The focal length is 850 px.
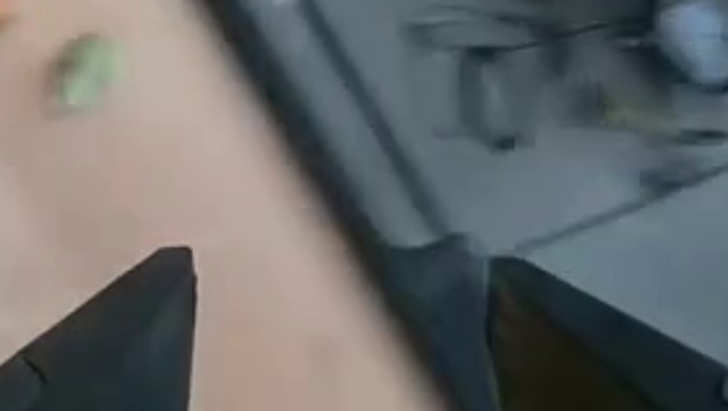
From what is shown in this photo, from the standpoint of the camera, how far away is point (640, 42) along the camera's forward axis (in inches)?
117.83

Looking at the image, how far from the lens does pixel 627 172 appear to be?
275.0cm

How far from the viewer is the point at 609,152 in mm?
2704

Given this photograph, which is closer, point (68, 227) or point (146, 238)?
point (68, 227)

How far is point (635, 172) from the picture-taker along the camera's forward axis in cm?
277.9

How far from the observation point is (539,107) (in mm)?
2461

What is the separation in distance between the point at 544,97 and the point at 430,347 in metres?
2.09

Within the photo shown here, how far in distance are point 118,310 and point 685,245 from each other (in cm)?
298.3

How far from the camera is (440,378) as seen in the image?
1.718 ft

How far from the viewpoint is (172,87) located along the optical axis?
0.44 m

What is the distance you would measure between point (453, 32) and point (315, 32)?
1.758ft

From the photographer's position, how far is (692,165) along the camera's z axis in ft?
10.06

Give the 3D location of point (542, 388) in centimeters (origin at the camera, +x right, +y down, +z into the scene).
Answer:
(1.8, 1.9, 9.3)

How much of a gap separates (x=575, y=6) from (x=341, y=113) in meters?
1.31

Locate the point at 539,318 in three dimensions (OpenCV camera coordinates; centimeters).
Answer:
(1.8, 1.2, 9.3)

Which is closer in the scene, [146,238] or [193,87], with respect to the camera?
[146,238]

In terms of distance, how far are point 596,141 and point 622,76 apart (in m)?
0.40

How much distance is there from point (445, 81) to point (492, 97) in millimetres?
192

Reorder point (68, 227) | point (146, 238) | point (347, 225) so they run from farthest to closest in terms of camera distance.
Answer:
point (347, 225) → point (146, 238) → point (68, 227)

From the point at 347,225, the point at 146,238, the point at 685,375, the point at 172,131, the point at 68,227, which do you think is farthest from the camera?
the point at 347,225

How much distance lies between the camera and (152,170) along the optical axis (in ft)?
1.37

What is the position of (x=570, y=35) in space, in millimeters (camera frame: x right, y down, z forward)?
(654, -550, 2754)
